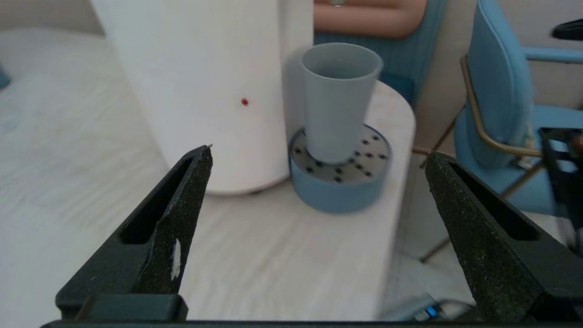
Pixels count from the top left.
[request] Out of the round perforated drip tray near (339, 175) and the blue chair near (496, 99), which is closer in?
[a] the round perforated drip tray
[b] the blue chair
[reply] [a] the round perforated drip tray
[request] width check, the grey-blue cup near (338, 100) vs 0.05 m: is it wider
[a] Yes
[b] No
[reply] [a] Yes
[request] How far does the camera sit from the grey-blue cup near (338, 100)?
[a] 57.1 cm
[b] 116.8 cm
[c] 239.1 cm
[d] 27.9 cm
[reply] [d] 27.9 cm
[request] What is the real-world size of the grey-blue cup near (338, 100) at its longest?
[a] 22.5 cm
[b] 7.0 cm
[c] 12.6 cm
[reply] [c] 12.6 cm
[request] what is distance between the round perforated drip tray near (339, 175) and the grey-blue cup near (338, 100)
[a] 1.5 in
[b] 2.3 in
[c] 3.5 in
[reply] [c] 3.5 in
